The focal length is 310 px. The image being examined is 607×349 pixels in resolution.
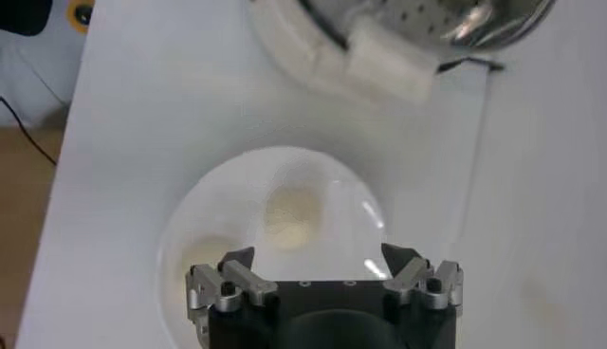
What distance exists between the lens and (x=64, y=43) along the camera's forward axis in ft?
2.385

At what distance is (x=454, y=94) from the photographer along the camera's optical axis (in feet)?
1.725

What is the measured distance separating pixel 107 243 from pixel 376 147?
37.6cm

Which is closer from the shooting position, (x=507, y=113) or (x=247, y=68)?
(x=247, y=68)

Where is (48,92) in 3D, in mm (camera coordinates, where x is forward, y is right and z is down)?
(728, -605, -207)

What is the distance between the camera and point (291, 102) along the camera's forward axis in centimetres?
42.8

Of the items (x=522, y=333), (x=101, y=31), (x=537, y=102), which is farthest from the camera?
(x=537, y=102)

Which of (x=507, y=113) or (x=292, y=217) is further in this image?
(x=507, y=113)

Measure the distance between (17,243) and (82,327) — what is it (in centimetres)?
65.7

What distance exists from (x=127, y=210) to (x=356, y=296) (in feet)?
1.026

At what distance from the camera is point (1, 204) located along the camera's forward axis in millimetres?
781

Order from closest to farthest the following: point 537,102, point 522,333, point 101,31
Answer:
point 101,31
point 522,333
point 537,102

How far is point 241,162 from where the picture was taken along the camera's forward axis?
383mm

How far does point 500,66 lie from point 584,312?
1.309 ft

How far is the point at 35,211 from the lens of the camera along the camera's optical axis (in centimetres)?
79.4

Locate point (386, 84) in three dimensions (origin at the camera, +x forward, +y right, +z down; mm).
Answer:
(254, 66, -78)

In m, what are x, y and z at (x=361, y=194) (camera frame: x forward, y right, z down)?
(0.444, 0.080, 0.021)

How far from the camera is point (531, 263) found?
0.433 m

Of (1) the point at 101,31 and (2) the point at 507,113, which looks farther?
(2) the point at 507,113

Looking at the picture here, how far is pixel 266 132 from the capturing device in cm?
41.7

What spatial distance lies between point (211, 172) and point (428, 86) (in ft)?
0.824

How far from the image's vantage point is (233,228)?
40.0 cm

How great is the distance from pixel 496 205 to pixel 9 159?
1075 millimetres
